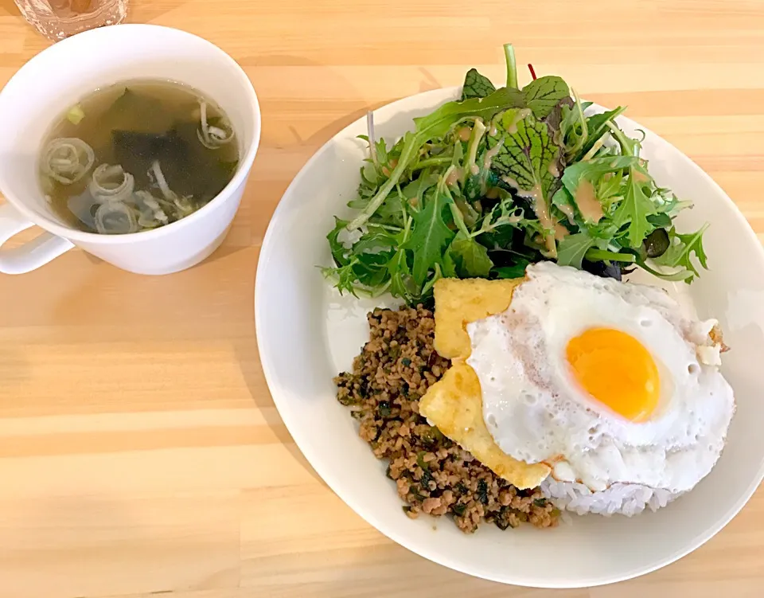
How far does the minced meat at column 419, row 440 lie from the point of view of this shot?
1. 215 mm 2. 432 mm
2.
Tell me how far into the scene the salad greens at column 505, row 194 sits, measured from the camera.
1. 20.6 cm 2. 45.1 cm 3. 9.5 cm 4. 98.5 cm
2.
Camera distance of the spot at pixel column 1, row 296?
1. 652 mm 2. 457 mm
2.
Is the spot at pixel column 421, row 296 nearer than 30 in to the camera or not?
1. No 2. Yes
2.
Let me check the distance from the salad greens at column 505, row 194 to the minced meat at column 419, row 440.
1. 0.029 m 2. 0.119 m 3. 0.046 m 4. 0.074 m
2.
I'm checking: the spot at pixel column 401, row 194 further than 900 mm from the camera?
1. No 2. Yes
1.
